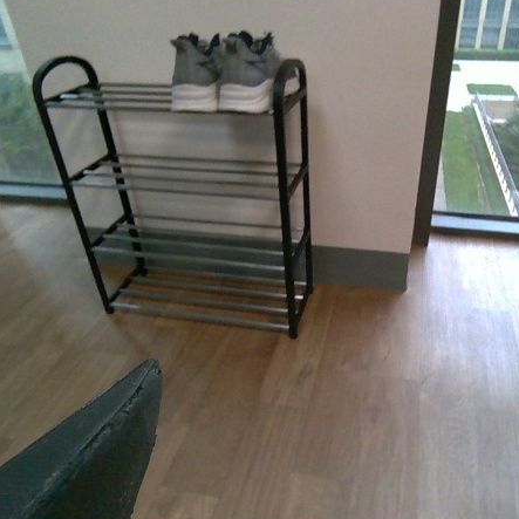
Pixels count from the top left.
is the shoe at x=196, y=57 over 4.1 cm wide yep
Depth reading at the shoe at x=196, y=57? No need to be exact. 80 cm
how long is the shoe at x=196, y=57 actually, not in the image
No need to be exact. 13 cm
